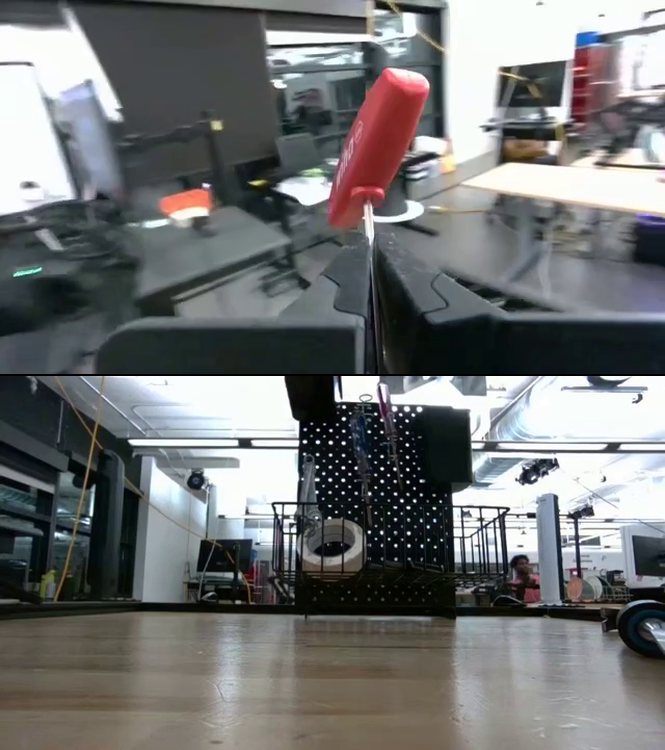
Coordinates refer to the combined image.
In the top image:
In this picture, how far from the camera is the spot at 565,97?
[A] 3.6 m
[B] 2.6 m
B
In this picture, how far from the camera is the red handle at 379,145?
0.1 m
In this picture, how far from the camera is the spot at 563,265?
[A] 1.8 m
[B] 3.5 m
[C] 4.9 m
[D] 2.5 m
D
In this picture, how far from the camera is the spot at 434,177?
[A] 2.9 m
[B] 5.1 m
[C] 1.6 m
B
